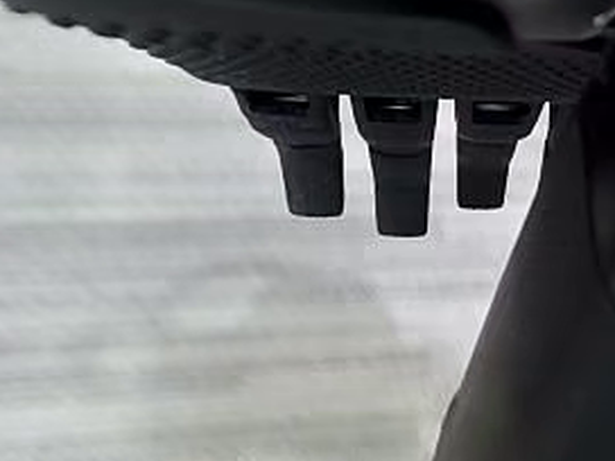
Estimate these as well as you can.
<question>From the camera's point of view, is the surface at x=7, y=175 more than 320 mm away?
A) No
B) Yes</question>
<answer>B</answer>
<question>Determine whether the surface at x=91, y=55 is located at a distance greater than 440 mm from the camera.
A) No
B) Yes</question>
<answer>B</answer>
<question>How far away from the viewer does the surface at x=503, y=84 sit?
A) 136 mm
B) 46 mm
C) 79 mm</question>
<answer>C</answer>
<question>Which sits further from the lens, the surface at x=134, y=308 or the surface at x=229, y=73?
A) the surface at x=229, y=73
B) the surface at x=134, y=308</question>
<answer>B</answer>
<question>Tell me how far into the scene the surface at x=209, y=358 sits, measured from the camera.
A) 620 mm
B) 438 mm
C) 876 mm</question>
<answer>A</answer>
